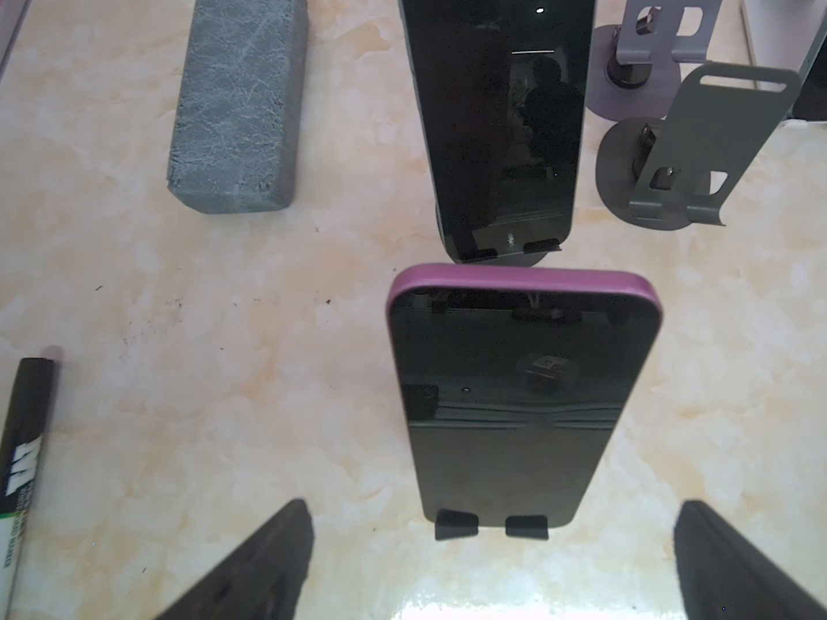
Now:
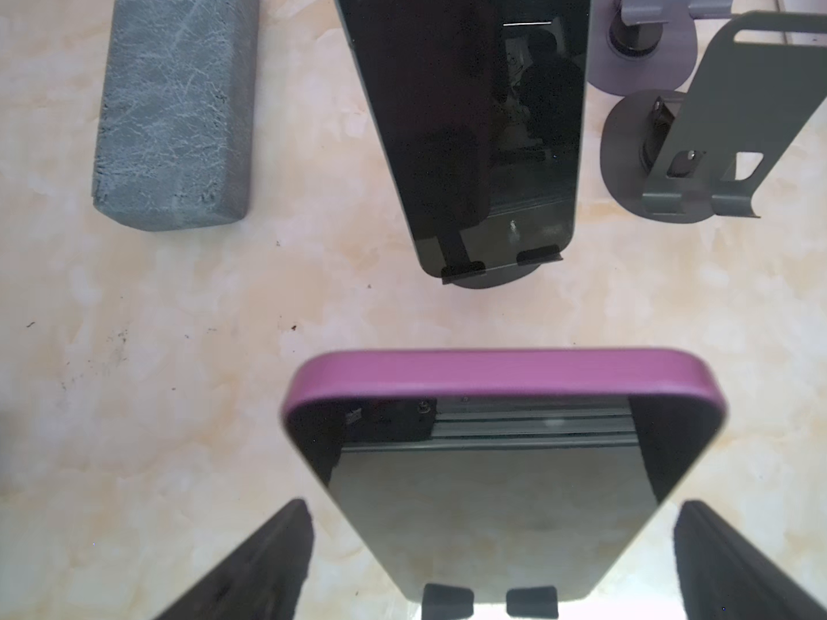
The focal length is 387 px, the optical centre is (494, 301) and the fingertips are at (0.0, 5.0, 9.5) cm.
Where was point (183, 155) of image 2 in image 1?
[244, 149]
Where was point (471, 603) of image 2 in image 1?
[476, 525]
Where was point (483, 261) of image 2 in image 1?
[496, 249]
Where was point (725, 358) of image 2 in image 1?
[696, 345]
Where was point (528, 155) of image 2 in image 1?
[530, 171]
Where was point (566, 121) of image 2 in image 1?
[566, 139]
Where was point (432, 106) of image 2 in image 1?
[462, 120]
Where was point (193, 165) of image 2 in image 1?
[253, 158]
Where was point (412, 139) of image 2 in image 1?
[442, 145]
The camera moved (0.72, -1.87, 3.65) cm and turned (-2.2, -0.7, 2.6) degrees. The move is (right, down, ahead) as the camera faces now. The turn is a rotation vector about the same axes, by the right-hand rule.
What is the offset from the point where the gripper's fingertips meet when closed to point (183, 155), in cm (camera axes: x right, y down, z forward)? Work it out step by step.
Same point in image 1: (244, 149)
Lens distortion: small
Corrected for the turn = (244, 149) rotated by (2.2, 0.7, -2.6) degrees = (240, 144)
Parallax in x = 240 − 183 = 57 px
Pixels from centre = 240 − 494 = -254 px
Depth = (focal length × move right − pixels from centre × move ahead) ÷ parallax = (387 × 0.72 − (-254) × 3.65) ÷ 57 = (278.64 − (-927.1)) ÷ 57 = 1205.74 ÷ 57 = 21.2 cm
Right of the camera ≈ -17.1 cm
Down from the camera ≈ -7.5 cm
From the fingertips = (right, down, depth) − fingertips = (-17.1, -7.5, 21.2) − (0.0, 5.0, 9.5) = (-17.1, -12.5, 11.7) cm
Is that point where the fingertips would close? no
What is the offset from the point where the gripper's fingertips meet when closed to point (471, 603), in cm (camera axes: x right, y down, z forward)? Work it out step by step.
Same point in image 1: (476, 525)
Lens distortion: small
Corrected for the turn = (476, 525) rotated by (2.2, 0.7, -2.6) degrees = (491, 506)
Parallax in y = 506 − 603 = -97 px
Pixels from centre = 506 − 301 = 205 px
Depth = (focal length × move down − pixels from centre × move ahead) ÷ parallax = (387 × (-1.87) − 205 × 3.65) ÷ (-97) = (-723.69 − 748.25) ÷ (-97) = -1471.94 ÷ (-97) = 15.2 cm
Right of the camera ≈ -0.9 cm
Down from the camera ≈ 11.1 cm
From the fingertips = (right, down, depth) − fingertips = (-0.9, 11.1, 15.2) − (0.0, 5.0, 9.5) = (-0.9, 6.1, 5.7) cm
Is that point where the fingertips would close? no
